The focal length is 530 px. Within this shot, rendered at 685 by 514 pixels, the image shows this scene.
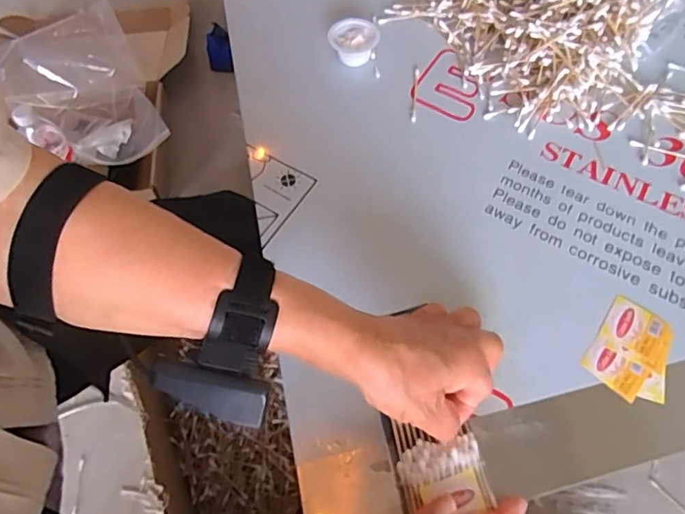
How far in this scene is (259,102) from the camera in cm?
54.2

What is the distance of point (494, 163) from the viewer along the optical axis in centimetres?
49.1

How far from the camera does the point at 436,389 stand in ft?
1.104

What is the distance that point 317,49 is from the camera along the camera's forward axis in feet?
1.868

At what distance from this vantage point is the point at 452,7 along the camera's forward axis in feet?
1.835

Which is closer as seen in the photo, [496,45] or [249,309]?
[249,309]

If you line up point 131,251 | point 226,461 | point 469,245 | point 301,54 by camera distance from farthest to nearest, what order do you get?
point 226,461 → point 301,54 → point 469,245 → point 131,251

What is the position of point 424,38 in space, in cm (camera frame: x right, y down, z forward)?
(9.4, -24.9, 56.9)

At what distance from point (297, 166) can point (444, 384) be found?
256mm

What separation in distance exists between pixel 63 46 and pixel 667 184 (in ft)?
3.545

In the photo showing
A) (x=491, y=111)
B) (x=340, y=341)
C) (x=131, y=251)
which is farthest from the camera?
(x=491, y=111)

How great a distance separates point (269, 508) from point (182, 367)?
504mm

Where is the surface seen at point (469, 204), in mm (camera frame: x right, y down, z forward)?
(117, -49, 477)

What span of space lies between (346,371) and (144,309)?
0.396 feet

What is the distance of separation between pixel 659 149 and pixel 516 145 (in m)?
0.139

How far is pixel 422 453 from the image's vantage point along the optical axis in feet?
1.235

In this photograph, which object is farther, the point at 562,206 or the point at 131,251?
the point at 562,206

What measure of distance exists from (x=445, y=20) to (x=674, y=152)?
27.4cm

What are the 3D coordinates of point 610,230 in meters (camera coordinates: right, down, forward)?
(0.239, -0.024, 0.461)

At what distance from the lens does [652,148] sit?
492mm

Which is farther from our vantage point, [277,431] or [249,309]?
[277,431]

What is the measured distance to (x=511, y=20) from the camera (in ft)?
1.685

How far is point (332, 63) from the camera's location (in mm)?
561
